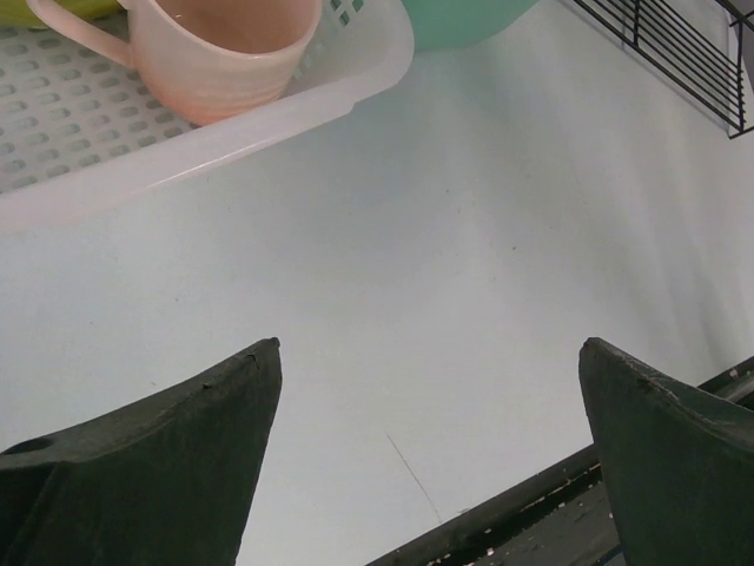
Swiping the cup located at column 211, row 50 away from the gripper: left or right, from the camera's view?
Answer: Left.
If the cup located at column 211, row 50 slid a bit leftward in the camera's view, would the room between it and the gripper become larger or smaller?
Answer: Larger.
